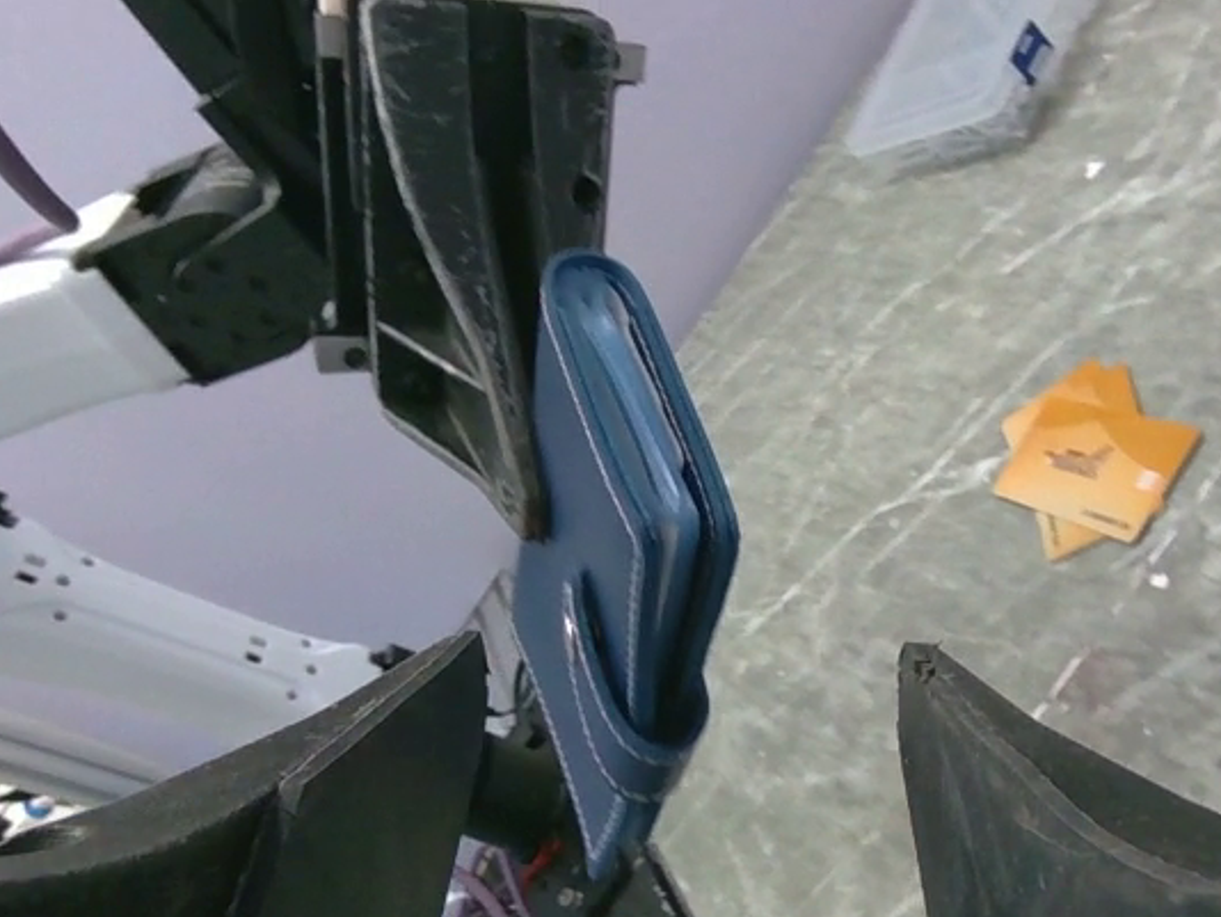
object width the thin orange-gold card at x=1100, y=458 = 53 mm.
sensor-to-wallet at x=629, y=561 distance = 162 mm.
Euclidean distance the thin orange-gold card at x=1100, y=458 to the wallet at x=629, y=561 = 324 mm.
